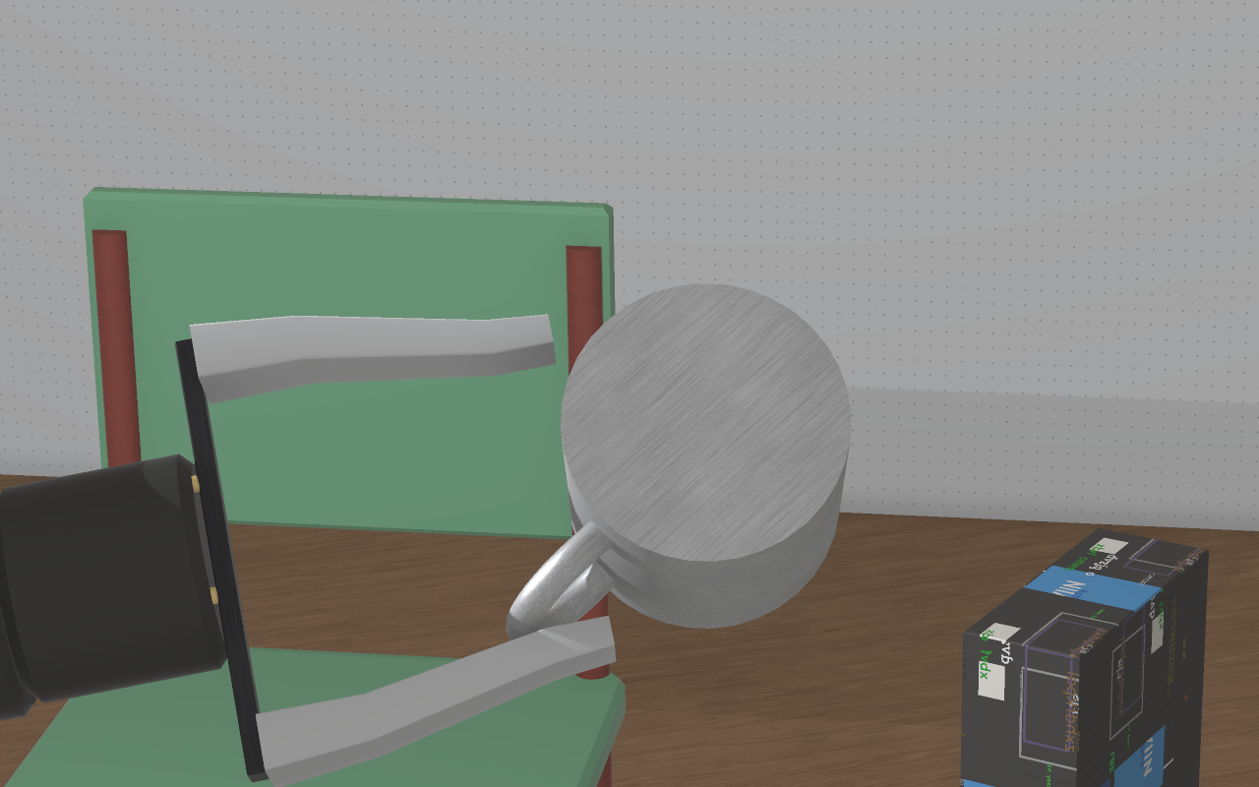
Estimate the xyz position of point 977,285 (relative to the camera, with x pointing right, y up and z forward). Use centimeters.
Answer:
(42.1, 13.1, 431.9)

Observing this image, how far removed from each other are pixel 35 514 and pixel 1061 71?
328.6 centimetres

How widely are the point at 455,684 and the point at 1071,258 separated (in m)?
3.322

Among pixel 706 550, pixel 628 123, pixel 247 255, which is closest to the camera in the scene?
pixel 706 550

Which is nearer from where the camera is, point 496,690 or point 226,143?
point 496,690

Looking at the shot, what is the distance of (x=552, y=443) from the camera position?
2.811 metres

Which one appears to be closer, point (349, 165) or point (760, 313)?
point (760, 313)

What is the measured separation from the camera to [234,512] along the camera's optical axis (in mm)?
2876

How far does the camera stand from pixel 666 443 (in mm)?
1018

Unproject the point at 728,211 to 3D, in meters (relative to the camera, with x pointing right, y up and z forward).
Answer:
(0.120, 0.221, 4.338)

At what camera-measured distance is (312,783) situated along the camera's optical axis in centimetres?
268.9

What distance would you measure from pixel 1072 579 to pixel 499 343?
2.848 ft

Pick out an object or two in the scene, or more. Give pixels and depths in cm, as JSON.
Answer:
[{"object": "mug", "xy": [695, 462], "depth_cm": 101.6}]

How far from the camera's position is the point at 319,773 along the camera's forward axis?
1.041 metres

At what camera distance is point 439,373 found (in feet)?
3.521

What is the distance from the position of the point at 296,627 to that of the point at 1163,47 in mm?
1219

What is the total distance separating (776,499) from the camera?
1.012 metres

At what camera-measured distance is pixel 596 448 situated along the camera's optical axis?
40.06 inches
